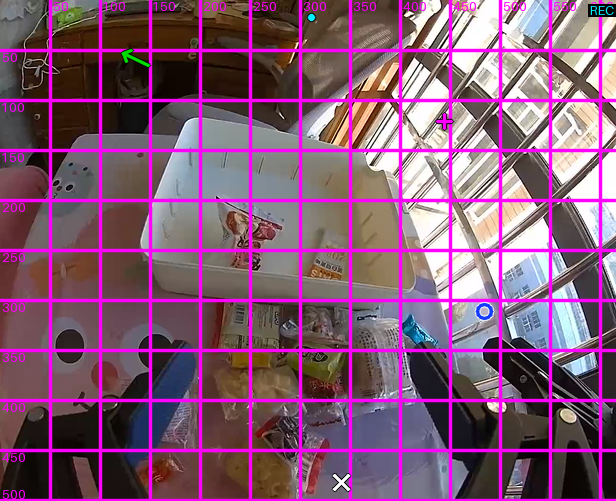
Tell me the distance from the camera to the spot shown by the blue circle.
Depth: 18.7 inches.
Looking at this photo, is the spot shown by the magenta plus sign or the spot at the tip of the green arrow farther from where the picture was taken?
The spot at the tip of the green arrow is further.
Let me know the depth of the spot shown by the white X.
Looks like 10.2 inches.
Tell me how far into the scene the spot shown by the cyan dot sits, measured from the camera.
It's 31.5 inches away.
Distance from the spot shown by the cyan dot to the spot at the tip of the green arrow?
They're about 27.8 inches apart.
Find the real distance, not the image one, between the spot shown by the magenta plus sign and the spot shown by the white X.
I'd say 29.5 inches.
